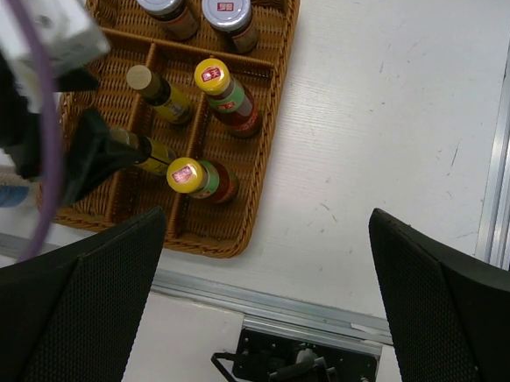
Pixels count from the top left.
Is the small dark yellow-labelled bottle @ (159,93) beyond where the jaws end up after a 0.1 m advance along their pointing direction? yes
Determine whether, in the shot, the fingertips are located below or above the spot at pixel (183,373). above
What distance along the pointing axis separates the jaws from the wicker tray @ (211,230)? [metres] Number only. 0.174
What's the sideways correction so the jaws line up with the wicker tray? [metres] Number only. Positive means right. -0.096
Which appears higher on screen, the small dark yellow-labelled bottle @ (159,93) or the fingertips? the small dark yellow-labelled bottle @ (159,93)
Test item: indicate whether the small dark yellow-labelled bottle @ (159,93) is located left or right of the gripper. left
